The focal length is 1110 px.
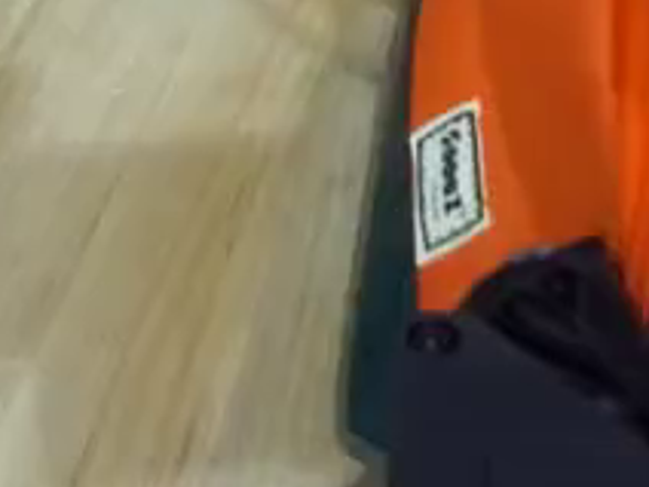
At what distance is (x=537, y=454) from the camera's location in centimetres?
11.8

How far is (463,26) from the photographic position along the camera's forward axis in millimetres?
266

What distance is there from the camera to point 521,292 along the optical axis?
0.15 meters

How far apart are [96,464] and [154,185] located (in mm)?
80

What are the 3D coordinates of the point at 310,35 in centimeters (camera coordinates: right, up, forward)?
(-0.4, 6.4, 34.0)

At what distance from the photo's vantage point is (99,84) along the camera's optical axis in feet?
1.03

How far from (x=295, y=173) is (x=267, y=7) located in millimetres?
69

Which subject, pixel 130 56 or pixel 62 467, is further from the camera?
pixel 130 56

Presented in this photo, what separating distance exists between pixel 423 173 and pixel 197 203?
0.07 m

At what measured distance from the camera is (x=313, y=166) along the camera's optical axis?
0.31 metres

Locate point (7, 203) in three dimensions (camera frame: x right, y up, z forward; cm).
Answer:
(-7.9, 1.0, 28.2)

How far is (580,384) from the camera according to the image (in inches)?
5.19

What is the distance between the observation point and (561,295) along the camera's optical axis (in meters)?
0.15

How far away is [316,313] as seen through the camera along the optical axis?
0.906ft

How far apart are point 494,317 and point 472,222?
8.7 centimetres

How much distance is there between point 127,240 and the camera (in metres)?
0.28

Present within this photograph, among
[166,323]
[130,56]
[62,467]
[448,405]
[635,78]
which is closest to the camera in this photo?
[448,405]

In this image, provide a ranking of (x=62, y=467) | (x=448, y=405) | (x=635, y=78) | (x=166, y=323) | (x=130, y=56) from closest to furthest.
(x=448, y=405)
(x=635, y=78)
(x=62, y=467)
(x=166, y=323)
(x=130, y=56)

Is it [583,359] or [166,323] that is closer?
[583,359]

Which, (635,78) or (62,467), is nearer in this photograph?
(635,78)

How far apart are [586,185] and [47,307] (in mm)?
129

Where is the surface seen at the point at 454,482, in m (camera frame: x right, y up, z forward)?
(0.013, -0.025, 0.116)

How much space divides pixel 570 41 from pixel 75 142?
0.450ft
